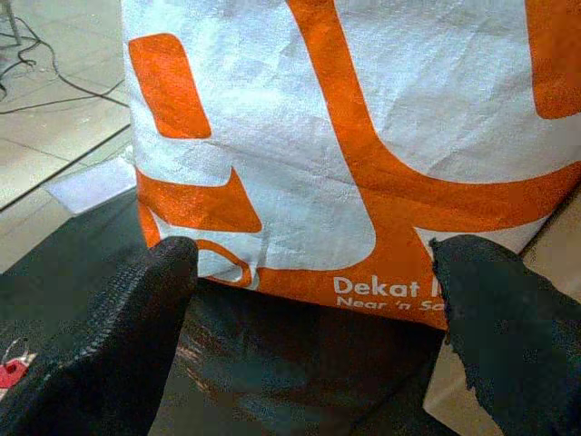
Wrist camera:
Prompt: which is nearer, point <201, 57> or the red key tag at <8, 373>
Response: Point <201, 57>.

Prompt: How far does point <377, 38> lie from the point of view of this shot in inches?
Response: 6.2 in.

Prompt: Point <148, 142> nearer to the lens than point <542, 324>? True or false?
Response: False.

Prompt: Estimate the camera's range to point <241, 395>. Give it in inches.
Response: 9.8 in.

